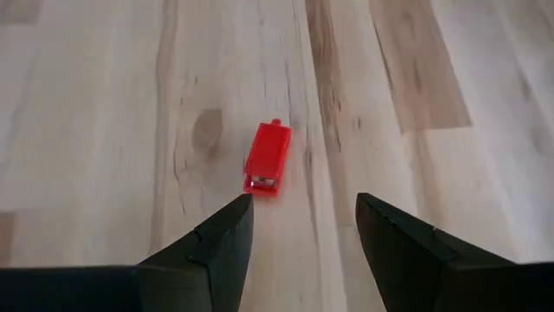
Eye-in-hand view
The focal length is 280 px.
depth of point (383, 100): 17 cm.
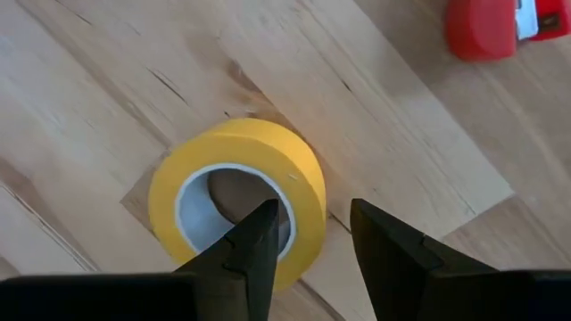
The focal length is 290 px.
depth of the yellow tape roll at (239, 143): 9 cm.
